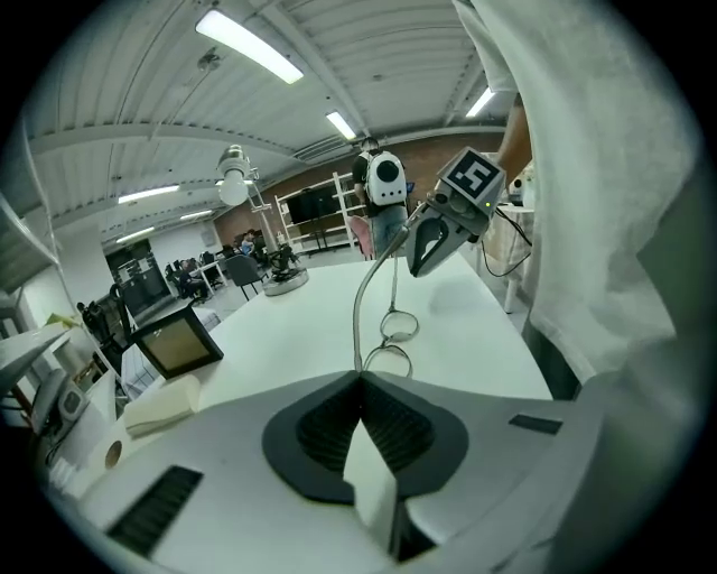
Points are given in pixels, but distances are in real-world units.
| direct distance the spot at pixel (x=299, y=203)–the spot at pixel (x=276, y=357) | 479.1 cm |
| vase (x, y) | Not in frame |
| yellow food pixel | Not visible |
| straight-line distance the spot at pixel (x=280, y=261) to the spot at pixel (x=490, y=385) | 52.6 cm |
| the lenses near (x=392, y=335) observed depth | 22.2 cm |
